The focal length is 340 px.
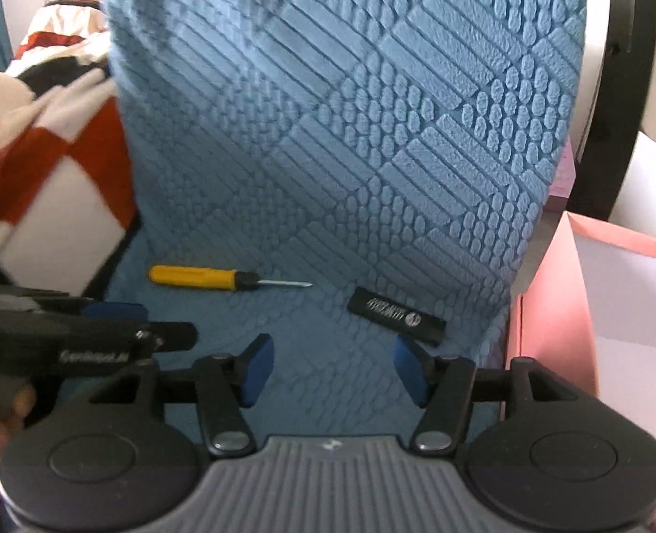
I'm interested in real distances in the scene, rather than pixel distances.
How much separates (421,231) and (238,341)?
0.159 metres

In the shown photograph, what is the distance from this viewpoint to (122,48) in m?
0.191

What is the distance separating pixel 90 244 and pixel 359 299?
255 mm

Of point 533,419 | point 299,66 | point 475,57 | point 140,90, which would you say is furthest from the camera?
point 140,90

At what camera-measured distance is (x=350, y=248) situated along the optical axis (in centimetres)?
25.3

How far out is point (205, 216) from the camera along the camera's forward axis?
273mm

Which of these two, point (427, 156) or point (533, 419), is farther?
point (427, 156)

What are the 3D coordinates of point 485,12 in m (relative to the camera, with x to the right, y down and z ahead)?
(0.078, -0.127, 0.122)

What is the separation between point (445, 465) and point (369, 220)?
0.636ft

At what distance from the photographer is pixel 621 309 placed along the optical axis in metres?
0.187

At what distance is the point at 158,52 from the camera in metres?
0.196

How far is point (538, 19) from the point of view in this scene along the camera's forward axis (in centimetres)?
11.3

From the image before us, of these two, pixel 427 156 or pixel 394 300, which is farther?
pixel 394 300

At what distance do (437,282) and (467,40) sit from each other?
16.9 cm

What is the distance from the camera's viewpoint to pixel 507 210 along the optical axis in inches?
7.44

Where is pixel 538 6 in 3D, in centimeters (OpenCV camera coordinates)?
(10.4, -12.9, 10.8)

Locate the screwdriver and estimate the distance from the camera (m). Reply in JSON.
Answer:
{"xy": [198, 277], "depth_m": 0.278}

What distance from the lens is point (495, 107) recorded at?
6.07 inches

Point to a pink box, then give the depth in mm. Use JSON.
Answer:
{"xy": [555, 307], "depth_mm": 162}
